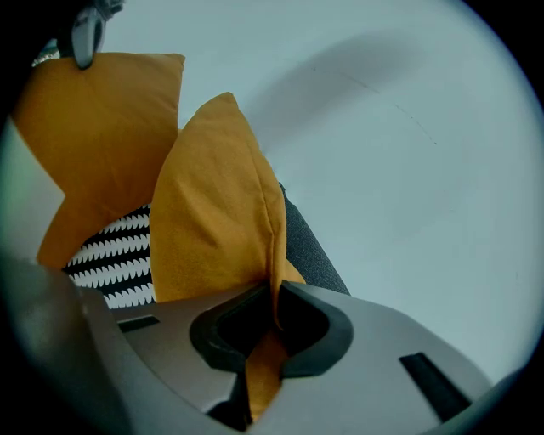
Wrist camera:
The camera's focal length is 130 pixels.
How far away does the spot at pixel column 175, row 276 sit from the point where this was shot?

Measured from the camera, the spot at pixel column 175, row 276 is 100 millimeters away.

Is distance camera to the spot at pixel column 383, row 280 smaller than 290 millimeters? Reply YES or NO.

YES.

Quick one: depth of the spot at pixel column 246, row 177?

The depth of the spot at pixel column 246, row 177 is 124 millimeters.

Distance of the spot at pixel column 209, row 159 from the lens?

The image puts the spot at pixel column 209, row 159 at a depth of 121 millimeters.

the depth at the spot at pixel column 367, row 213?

Relative to the camera, the spot at pixel column 367, row 213 sits at a depth of 183 millimeters.

